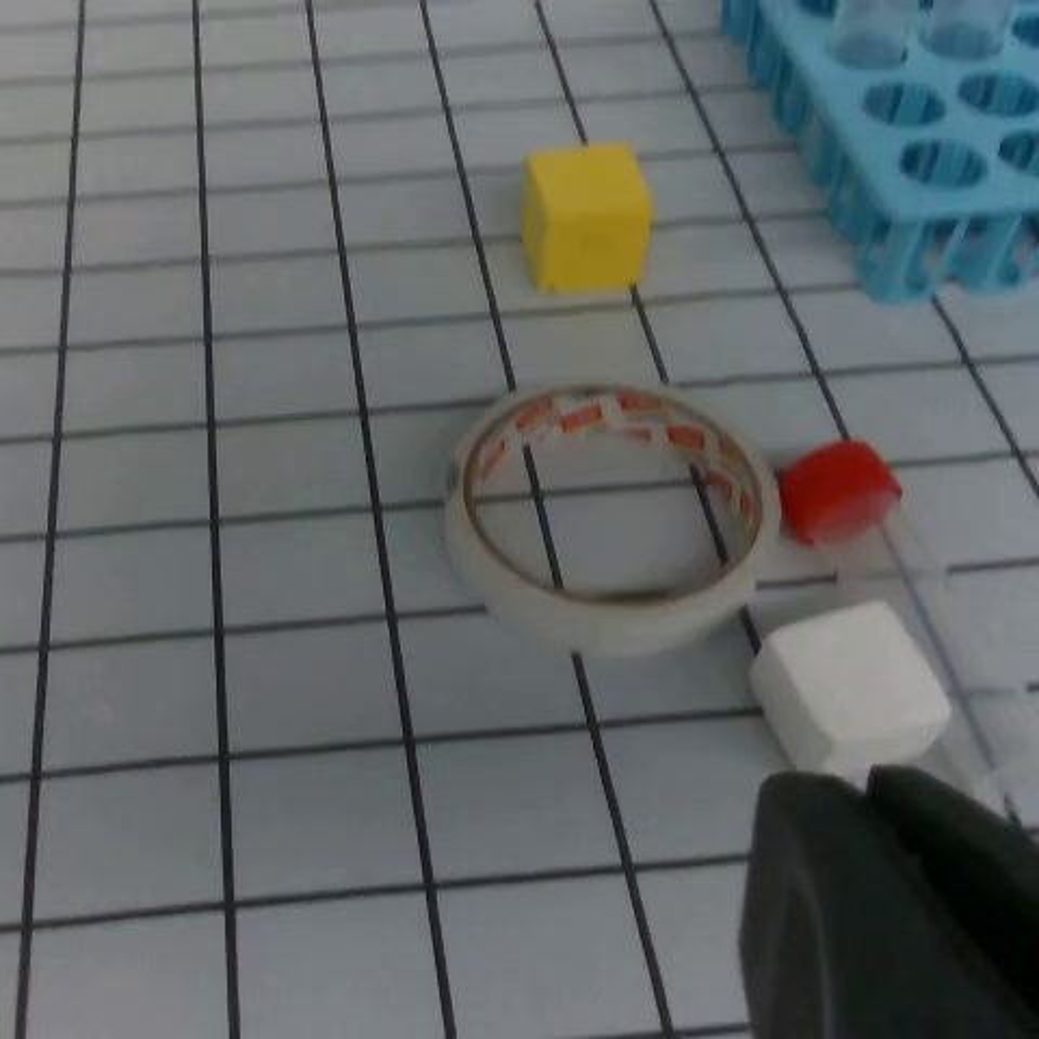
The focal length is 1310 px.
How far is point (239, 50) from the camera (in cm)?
57.5
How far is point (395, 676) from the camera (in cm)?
36.7
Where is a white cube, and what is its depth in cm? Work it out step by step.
Pixel: (849, 678)
Edges: (770, 730), (925, 658)
Size in pixels = sqrt((925 - 770)**2 + (730 - 658)**2) = 171 px
True size ~ 4.2 cm
Distance = focal length * true size / size in pixels = 1310 * 4.2 / 171 = 32.2 cm
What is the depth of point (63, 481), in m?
0.417
